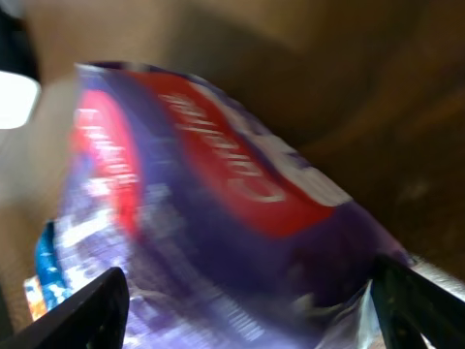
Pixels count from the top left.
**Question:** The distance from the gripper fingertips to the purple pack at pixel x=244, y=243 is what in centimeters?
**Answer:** Approximately 2.0 centimetres.

